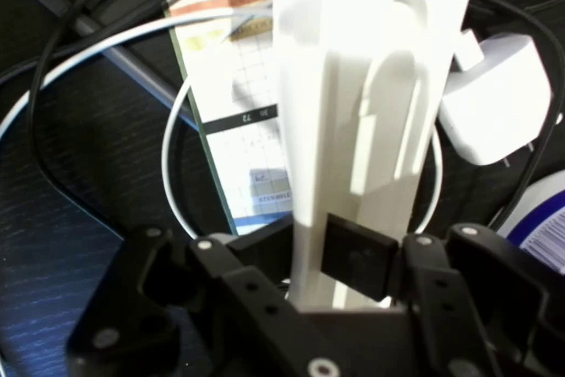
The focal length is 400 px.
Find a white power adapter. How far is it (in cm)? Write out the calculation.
Position in the image: (497, 99)
Edges: (480, 165), (512, 33)
Apparent size = sqrt((512 - 480)**2 + (165 - 33)**2) = 136 px
Physical size ~ 5.9 cm
Depth = focal length * physical size / apparent size = 400 * 5.9 / 136 = 17.4 cm
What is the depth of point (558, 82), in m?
0.198
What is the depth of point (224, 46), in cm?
17.8
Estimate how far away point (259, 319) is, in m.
0.087
